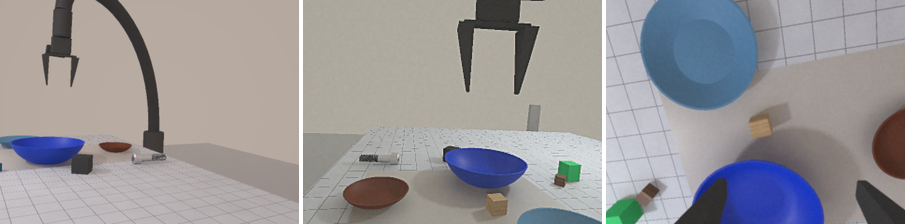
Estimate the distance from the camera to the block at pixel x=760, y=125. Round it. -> The depth of the block at pixel x=760, y=125 is 0.28 metres.
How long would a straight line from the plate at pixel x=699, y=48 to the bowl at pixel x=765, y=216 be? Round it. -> From the plate at pixel x=699, y=48 to the bowl at pixel x=765, y=216 it is 0.27 metres.
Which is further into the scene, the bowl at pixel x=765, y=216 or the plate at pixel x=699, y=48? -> Between the bowl at pixel x=765, y=216 and the plate at pixel x=699, y=48, the more distant from the lens is the bowl.
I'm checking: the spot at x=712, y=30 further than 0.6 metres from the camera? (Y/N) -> N
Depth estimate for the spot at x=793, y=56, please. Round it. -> The spot at x=793, y=56 lies at roughly 0.28 metres from the camera.
